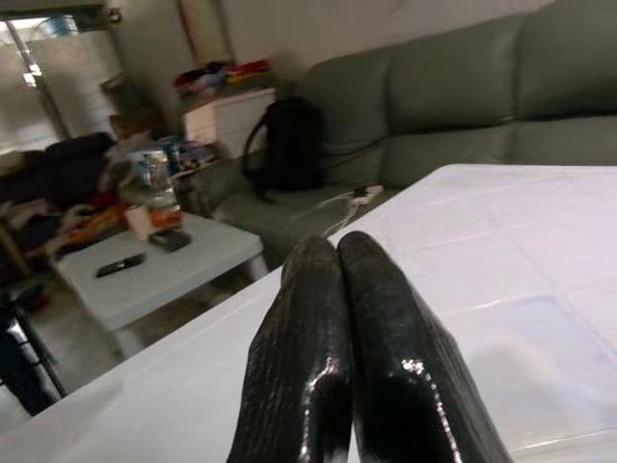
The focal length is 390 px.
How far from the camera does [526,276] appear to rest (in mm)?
314

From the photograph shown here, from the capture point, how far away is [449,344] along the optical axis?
6.3 centimetres

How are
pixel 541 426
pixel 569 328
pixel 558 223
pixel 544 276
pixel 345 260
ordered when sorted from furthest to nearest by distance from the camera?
pixel 558 223, pixel 544 276, pixel 569 328, pixel 541 426, pixel 345 260

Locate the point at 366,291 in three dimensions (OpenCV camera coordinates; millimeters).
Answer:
(10, 12, 68)

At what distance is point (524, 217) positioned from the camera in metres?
0.41

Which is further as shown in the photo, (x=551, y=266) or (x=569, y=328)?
(x=551, y=266)

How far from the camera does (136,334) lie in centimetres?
101.9

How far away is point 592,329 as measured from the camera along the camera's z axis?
24.6 cm

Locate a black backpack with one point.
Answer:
(290, 145)

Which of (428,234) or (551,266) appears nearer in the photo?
(551,266)

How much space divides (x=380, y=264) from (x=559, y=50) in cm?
116.0

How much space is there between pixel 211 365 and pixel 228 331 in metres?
0.04

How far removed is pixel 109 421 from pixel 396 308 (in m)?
0.27

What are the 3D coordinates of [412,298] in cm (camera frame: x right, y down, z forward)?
(1.8, 1.2, 6.7)

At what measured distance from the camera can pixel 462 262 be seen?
355 mm

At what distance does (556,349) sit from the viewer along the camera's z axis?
0.24m

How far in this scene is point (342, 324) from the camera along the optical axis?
2.51 inches
